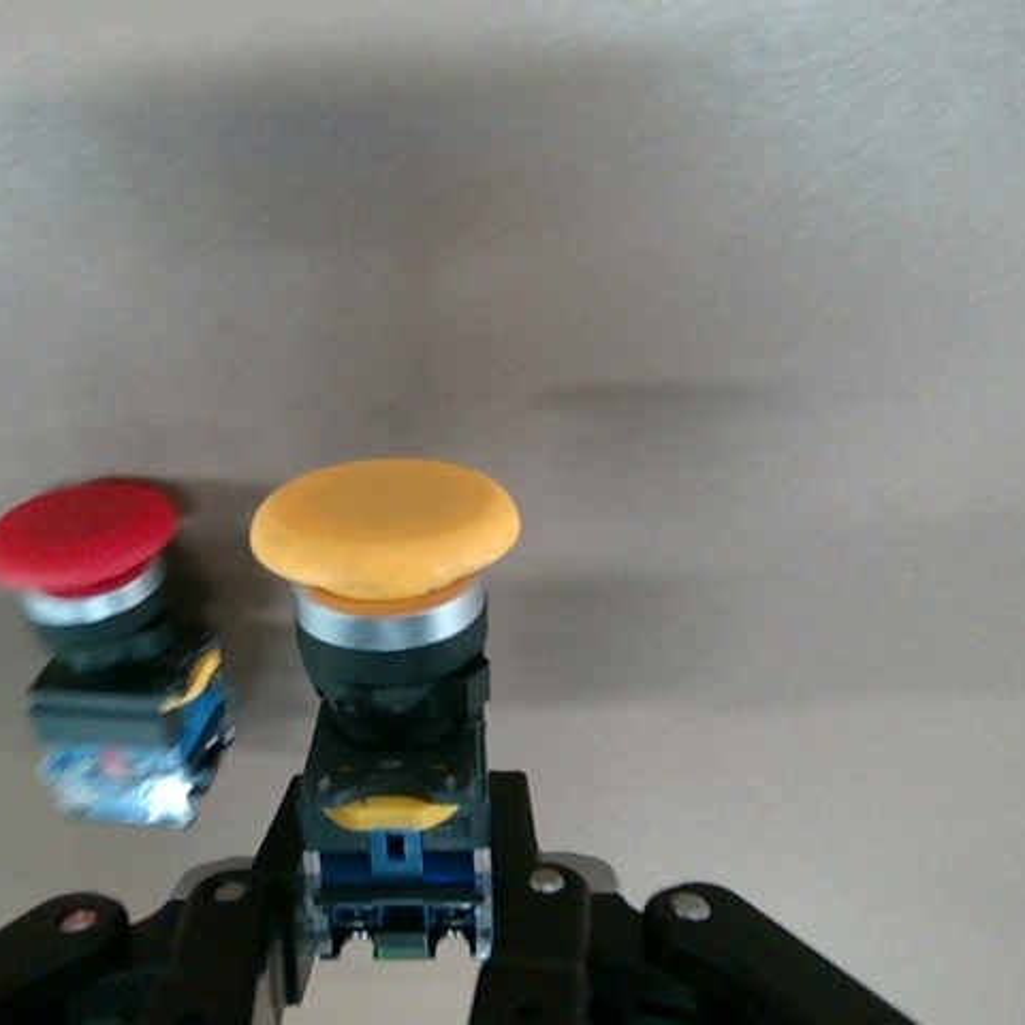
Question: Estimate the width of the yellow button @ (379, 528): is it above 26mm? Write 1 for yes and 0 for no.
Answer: 1

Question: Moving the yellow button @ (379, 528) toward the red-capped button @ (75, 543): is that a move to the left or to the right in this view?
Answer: Left.

